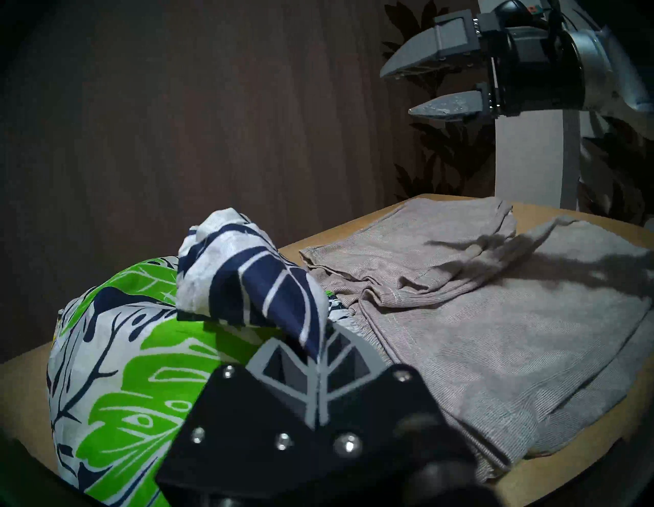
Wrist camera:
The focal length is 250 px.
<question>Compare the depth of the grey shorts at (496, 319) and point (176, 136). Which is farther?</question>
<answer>I think point (176, 136).</answer>
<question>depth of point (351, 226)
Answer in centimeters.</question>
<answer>56.6 centimeters.</answer>
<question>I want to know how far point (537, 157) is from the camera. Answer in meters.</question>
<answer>That's 0.613 meters.</answer>
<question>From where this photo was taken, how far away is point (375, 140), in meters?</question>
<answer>I'd estimate 1.244 meters.</answer>
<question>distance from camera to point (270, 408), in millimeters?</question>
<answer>I'd estimate 62 millimeters.</answer>
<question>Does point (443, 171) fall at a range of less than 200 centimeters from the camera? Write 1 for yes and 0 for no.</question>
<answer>1</answer>
